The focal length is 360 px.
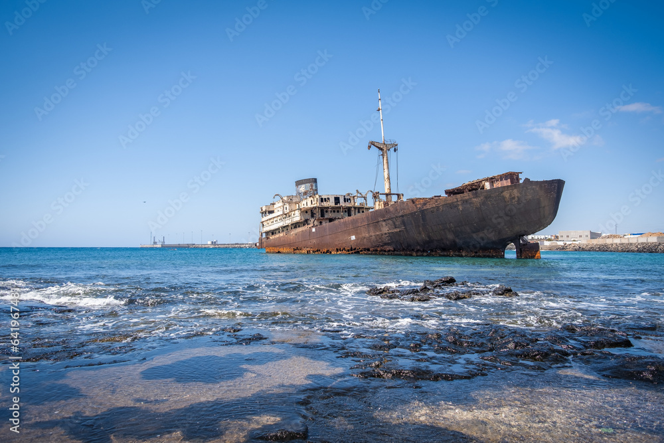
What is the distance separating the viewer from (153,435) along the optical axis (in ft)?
7.49

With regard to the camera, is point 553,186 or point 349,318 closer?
point 349,318

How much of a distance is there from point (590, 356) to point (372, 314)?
11.2ft

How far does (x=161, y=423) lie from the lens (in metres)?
2.45

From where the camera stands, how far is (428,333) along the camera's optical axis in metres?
5.04

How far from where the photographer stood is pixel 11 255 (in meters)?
47.0

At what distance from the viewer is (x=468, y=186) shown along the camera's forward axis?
24.1 meters

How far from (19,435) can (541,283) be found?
12.4 meters

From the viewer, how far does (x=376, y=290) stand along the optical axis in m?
9.38

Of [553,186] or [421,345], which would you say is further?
[553,186]

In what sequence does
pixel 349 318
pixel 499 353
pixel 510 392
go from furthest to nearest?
pixel 349 318
pixel 499 353
pixel 510 392

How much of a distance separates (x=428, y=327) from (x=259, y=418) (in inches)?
140

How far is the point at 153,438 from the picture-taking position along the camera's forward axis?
2.25 metres

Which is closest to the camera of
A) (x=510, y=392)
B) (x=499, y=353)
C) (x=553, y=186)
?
(x=510, y=392)

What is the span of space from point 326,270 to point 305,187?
32.3 m

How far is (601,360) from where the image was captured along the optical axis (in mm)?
3762

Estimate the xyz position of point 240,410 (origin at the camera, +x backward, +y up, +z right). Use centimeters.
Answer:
(-266, -140, -68)

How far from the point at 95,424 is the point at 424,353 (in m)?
3.15

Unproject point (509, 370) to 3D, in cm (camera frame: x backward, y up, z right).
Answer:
(-350, -146, 173)

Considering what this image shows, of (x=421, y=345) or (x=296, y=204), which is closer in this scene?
(x=421, y=345)

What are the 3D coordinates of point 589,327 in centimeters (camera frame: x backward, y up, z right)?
(-511, -151, 367)

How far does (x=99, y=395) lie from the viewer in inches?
118

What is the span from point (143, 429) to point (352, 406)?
1435 mm
